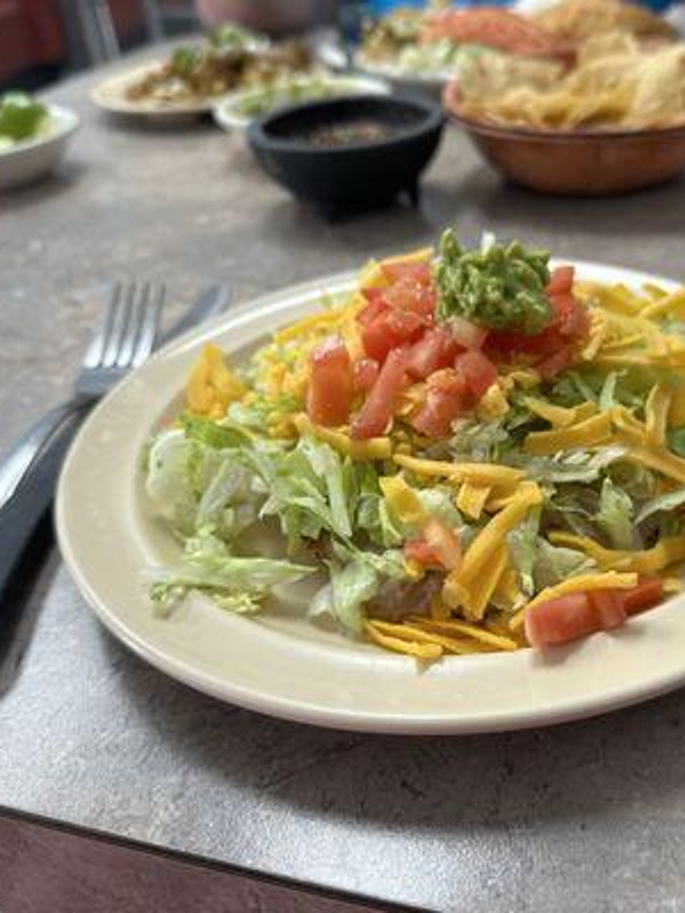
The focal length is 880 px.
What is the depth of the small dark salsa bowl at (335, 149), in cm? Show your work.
Edges: (247, 144), (446, 119)
True span ≈ 12.5 cm
Span in pixels = √((446 − 247)² + (144 − 119)²) = 201 px
Distance from the camera = focal length × true span ÷ span in pixels = 880 × 12.5 ÷ 201 = 54.7 cm
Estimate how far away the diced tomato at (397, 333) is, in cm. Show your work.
Edges: (365, 352), (422, 318)
True span ≈ 2.2 cm
Span in pixels = √((422 − 365)² + (352 − 318)²) = 66 px
Distance from the camera = focal length × true span ÷ span in pixels = 880 × 2.2 ÷ 66 = 29.3 cm
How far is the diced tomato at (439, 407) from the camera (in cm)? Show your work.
Edges: (455, 369), (429, 437)
True span ≈ 2.3 cm
Span in pixels = √((455 − 429)² + (437 − 369)²) = 73 px
Distance from the camera = focal length × true span ÷ span in pixels = 880 × 2.3 ÷ 73 = 27.7 cm
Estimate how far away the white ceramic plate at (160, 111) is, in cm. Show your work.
Edges: (97, 83), (217, 101)
True span ≈ 10.4 cm
Span in pixels = √((217 − 97)² + (101 − 83)²) = 121 px
Distance from the camera = focal length × true span ÷ span in pixels = 880 × 10.4 ÷ 121 = 75.6 cm
